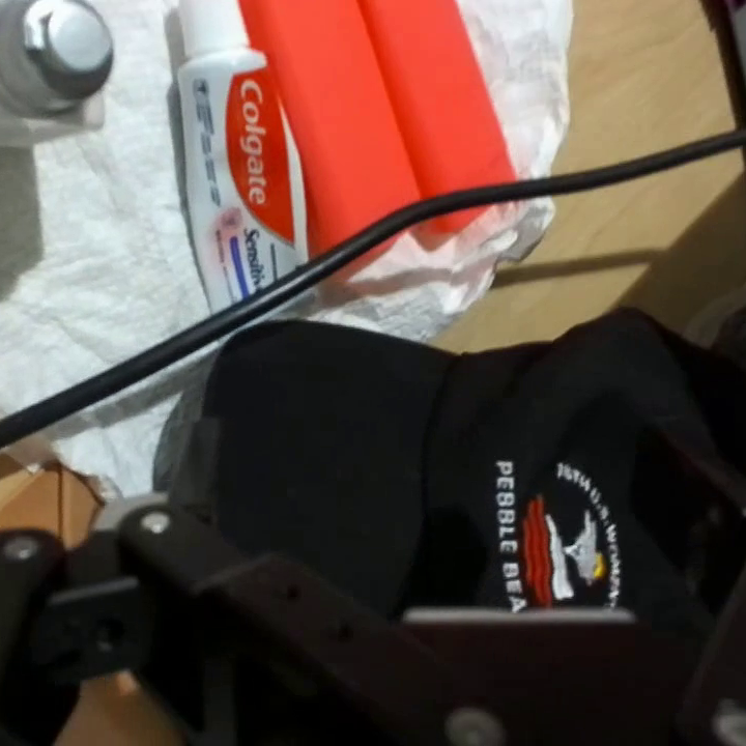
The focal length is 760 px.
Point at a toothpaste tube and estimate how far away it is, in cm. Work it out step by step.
Position in the image: (242, 162)
Opposite edges: (186, 157), (295, 143)
Size in the image = √((295 − 186)² + (157 − 143)²) = 110 px
Physical size ≈ 3.4 cm
Distance from the camera = focal length × physical size ÷ size in the image = 760 × 3.4 ÷ 110 = 23.5 cm
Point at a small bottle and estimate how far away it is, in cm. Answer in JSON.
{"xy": [3, 60], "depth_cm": 13.2}
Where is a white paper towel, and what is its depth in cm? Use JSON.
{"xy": [3, 257], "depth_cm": 19.8}
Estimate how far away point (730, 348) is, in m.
0.38
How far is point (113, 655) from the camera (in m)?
0.12
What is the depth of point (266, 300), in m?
0.19
